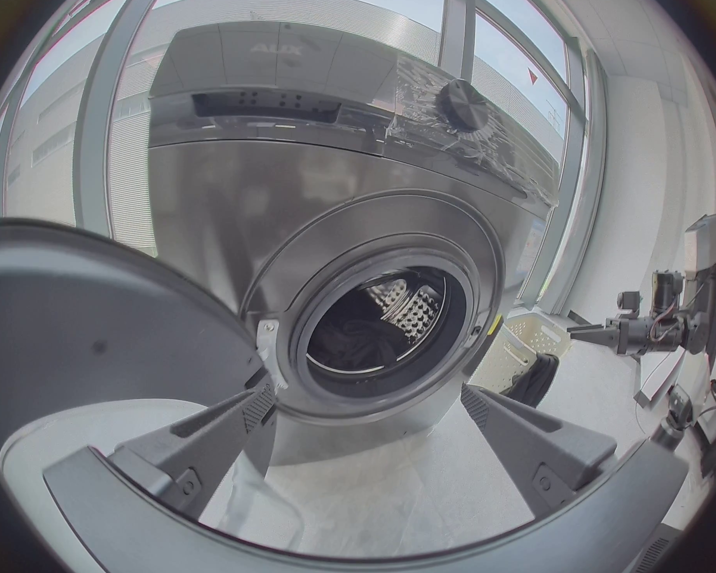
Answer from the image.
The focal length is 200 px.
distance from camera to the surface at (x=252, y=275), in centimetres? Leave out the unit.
18.6

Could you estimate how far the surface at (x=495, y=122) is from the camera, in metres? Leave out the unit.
0.173

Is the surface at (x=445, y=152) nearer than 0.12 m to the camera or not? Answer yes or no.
no

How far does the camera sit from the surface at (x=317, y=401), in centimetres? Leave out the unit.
32.0

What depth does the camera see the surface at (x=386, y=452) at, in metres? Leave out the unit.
0.517

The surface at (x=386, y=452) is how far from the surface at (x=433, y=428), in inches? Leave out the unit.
7.8

